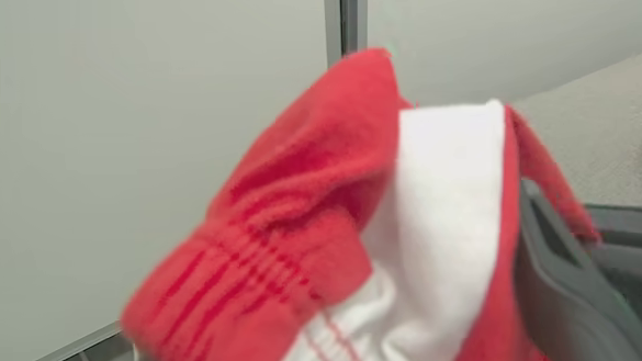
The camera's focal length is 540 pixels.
Checking pixel (x=226, y=234) against pixel (x=246, y=93), the farther from the camera turns out to be pixel (x=246, y=93).
Of the two, pixel (x=537, y=99) and pixel (x=607, y=44), the farther is pixel (x=607, y=44).
Going straight from pixel (x=226, y=234) to pixel (x=537, y=99) covers 26.6 inches.
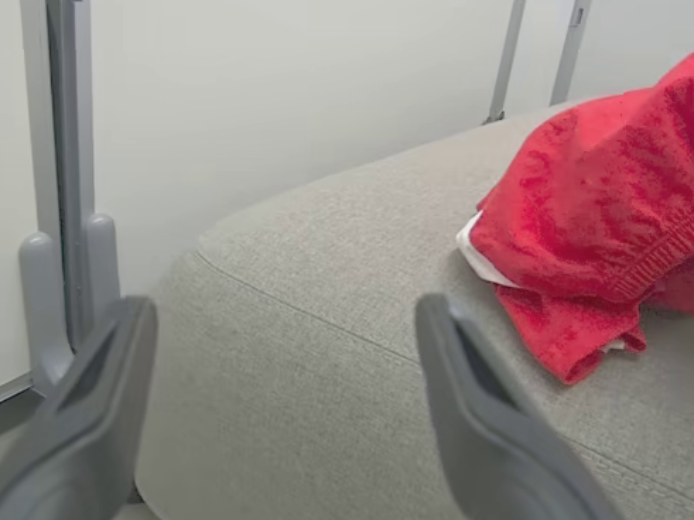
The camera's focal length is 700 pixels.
Checking pixel (x=143, y=123) against pixel (x=273, y=409), the farther from the camera turns out to be pixel (x=143, y=123).
Of the two, pixel (x=365, y=272) and pixel (x=631, y=301), the farther is pixel (x=365, y=272).
Going straight from pixel (x=273, y=409) to pixel (x=143, y=123) covers 18.3 inches.
